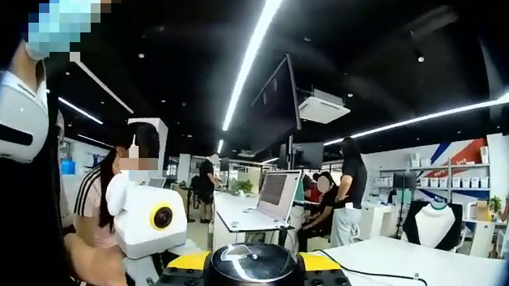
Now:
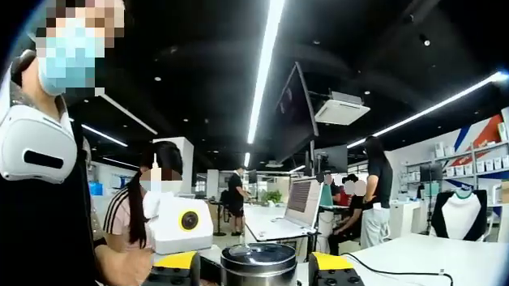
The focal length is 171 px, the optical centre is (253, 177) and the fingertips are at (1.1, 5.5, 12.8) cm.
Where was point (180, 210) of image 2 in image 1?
[153, 203]
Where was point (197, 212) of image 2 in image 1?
[171, 207]
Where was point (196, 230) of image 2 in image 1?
[170, 228]
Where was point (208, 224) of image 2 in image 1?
[183, 219]
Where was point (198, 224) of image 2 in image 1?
[172, 220]
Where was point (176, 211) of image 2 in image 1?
[149, 206]
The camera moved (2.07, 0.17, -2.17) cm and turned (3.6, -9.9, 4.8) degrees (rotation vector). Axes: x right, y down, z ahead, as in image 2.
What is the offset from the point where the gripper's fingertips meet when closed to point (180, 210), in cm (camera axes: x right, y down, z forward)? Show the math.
Same point in image 1: (153, 203)
Lens distortion: too large to triangulate
Estimated depth ≈ 17.0 cm
Right of the camera ≈ -7.9 cm
Down from the camera ≈ 3.5 cm
Offset = (right, down, depth) − fingertips = (-7.9, 3.5, 17.0) − (1.1, 5.5, 12.8) = (-9.0, -2.0, 4.2) cm
Between the fingers? no
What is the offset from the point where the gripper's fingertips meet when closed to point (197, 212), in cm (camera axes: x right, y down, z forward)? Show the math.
Same point in image 1: (171, 207)
Lens distortion: too large to triangulate
Estimated depth ≈ 18.3 cm
Right of the camera ≈ -6.4 cm
Down from the camera ≈ 3.9 cm
Offset = (right, down, depth) − fingertips = (-6.4, 3.9, 18.3) − (1.1, 5.5, 12.8) = (-7.5, -1.6, 5.5) cm
Between the fingers? no
